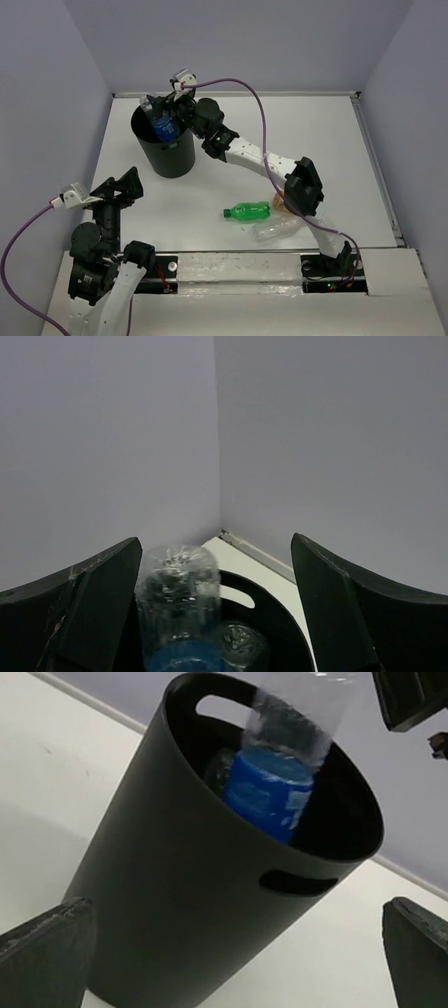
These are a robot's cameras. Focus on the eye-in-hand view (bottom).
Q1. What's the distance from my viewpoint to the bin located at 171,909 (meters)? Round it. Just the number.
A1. 0.37

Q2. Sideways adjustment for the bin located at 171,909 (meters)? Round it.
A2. 0.06 left

